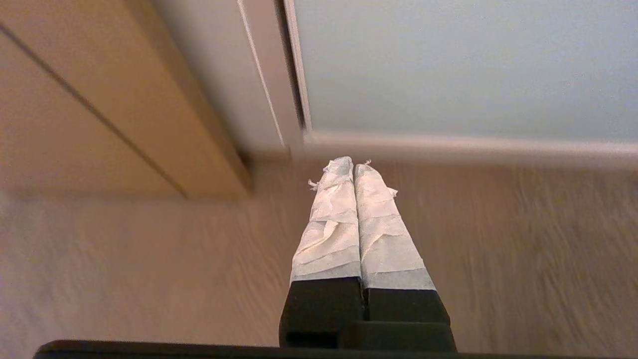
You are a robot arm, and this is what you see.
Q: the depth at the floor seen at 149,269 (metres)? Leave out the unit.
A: 0.734
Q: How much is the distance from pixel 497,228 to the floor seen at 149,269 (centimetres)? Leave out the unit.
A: 79.8
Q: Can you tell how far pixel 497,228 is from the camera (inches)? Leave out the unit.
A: 28.7
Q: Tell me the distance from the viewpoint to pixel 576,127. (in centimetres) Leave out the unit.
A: 67.6
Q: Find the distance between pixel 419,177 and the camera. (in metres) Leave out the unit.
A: 0.790
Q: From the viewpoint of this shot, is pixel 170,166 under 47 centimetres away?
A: No
